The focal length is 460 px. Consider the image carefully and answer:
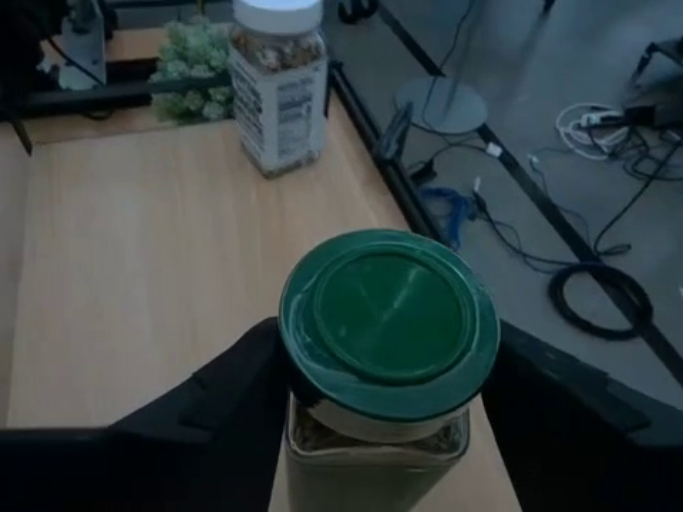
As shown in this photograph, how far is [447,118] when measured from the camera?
1.899m

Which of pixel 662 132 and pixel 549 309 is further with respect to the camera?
pixel 662 132

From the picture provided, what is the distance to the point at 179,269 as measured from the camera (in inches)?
9.92

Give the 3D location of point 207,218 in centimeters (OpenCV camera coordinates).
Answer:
(-8.0, -2.2, 27.5)

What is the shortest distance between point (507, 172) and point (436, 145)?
289 millimetres

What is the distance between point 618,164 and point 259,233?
200.3 cm

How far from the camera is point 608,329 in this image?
137.4 cm

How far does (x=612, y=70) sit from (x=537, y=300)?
1.604 m

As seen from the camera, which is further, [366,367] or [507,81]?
[507,81]

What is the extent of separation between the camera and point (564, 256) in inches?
60.29

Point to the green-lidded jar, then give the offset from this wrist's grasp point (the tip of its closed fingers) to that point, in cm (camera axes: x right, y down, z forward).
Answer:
(386, 342), offset (-0.1, -0.3, -2.1)

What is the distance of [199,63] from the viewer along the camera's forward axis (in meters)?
0.403

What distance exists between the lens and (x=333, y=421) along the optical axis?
88mm

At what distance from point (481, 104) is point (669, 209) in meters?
0.832

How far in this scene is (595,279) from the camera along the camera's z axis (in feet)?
4.873

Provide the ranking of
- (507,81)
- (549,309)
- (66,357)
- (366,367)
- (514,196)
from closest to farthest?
(366,367), (66,357), (549,309), (514,196), (507,81)

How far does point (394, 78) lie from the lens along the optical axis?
6.777 ft

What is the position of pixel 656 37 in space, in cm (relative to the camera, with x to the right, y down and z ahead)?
(176.8, -122.5, 258.5)
